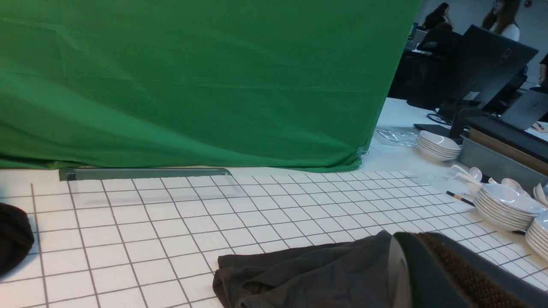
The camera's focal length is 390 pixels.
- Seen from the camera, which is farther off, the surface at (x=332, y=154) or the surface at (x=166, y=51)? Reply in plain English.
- The surface at (x=332, y=154), by depth.
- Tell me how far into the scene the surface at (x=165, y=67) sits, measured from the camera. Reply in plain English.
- 63.8 cm from the camera.
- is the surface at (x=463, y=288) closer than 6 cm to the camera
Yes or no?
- No
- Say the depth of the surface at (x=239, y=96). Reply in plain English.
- Its depth is about 73.5 cm.
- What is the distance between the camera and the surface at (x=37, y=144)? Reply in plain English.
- That's 59.8 cm.
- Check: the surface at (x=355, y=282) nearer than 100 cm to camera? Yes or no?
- Yes
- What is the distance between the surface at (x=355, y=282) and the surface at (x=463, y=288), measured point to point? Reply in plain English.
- That's roughly 47.8 cm.
